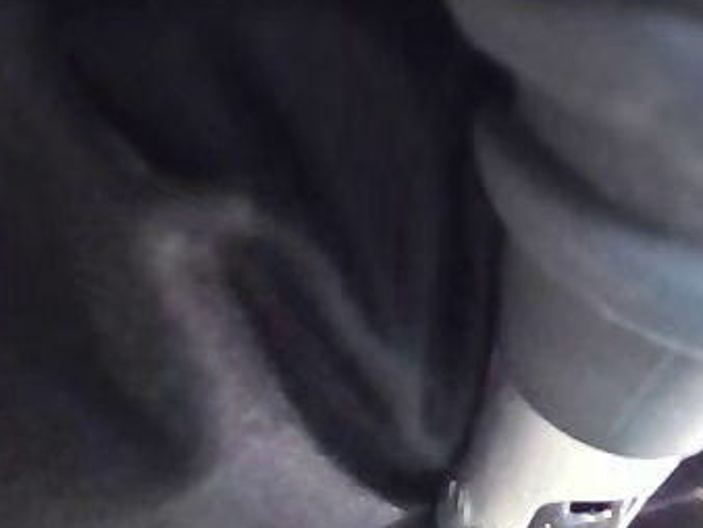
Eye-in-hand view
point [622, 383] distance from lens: 5.4 cm
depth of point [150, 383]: 7.6 cm
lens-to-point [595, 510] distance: 6.4 cm
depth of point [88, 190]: 7.6 cm
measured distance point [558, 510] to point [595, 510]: 0.4 cm
